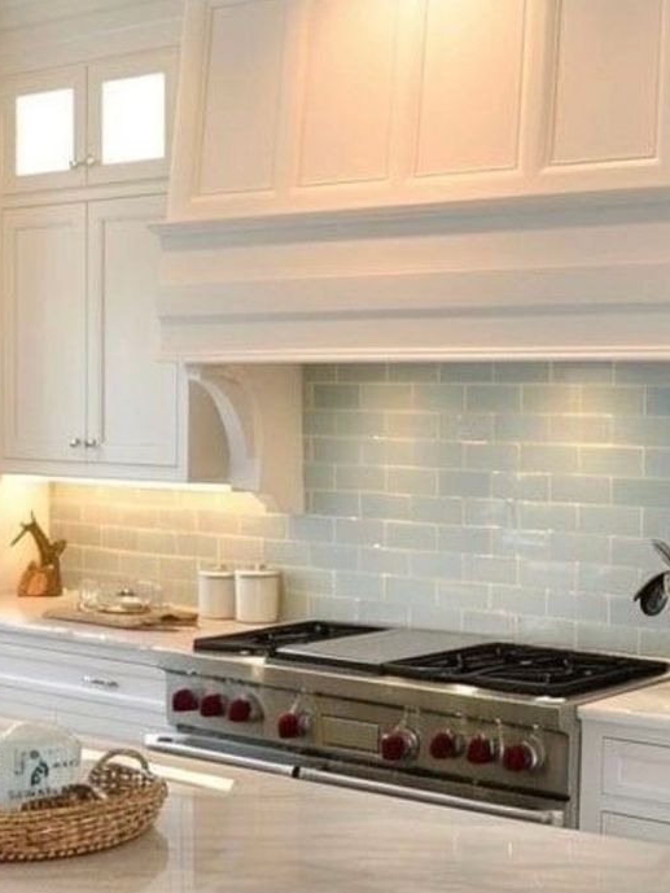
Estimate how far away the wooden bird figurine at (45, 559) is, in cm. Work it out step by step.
Opposite edges: (34, 515), (34, 598)
Real span: about 25.8 cm
Span in pixels = 598 - 515 = 83 px
Focal length: about 1880 px
Depth = focal length * real span / span in pixels = 1880 * 25.8 / 83 = 584.4 cm
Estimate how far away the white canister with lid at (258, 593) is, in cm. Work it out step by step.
Opposite edges: (258, 567), (258, 626)
Real span: about 16.3 cm
Span in pixels = 626 - 567 = 59 px
Depth = focal length * real span / span in pixels = 1880 * 16.3 / 59 = 519.4 cm
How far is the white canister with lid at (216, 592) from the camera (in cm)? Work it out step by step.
Opposite edges: (216, 568), (216, 622)
Real span: about 15.1 cm
Span in pixels = 622 - 568 = 54 px
Depth = focal length * real span / span in pixels = 1880 * 15.1 / 54 = 525.7 cm
